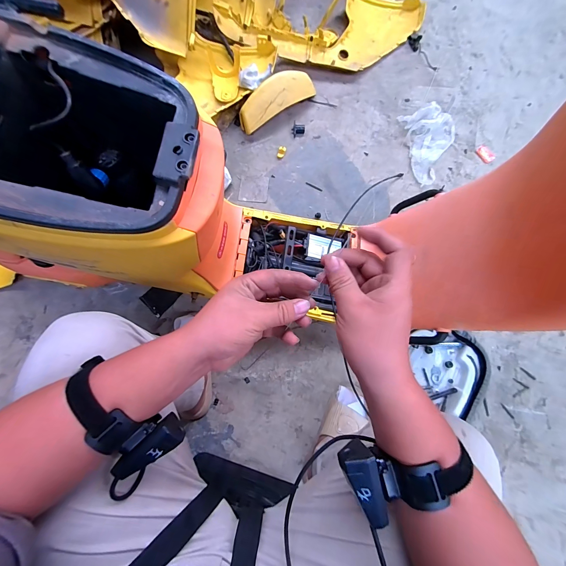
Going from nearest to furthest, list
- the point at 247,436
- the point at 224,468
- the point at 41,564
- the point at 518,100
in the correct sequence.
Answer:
1. the point at 41,564
2. the point at 224,468
3. the point at 247,436
4. the point at 518,100

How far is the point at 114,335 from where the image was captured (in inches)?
13.06

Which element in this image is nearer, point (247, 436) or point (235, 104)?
point (247, 436)

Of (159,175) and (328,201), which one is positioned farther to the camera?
(328,201)

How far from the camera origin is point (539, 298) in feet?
1.21

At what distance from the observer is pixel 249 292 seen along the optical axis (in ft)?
0.92

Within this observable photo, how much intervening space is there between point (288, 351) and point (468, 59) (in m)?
1.33

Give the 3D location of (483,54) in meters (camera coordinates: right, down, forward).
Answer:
(0.798, -0.909, 1.083)

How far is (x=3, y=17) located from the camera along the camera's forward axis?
1.034ft

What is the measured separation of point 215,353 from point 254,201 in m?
0.74

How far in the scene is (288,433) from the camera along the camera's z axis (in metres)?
0.75

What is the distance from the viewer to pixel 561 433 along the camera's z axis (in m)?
0.77

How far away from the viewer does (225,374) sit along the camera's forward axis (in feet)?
2.54

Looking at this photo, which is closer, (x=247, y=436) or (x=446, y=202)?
(x=446, y=202)

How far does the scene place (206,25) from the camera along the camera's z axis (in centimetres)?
102.3

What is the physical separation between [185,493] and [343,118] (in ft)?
3.79

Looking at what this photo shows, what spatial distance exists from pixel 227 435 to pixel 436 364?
24.97 inches

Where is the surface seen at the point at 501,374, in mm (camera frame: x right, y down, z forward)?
(657, 274, 818)

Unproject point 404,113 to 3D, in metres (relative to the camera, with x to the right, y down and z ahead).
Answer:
(0.449, -0.627, 1.008)

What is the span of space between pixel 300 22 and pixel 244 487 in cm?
160.6

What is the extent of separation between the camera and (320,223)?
2.412 feet

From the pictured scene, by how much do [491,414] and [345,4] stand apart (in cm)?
154.5

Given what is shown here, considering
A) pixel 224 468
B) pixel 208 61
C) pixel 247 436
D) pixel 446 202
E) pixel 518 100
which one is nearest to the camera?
pixel 446 202
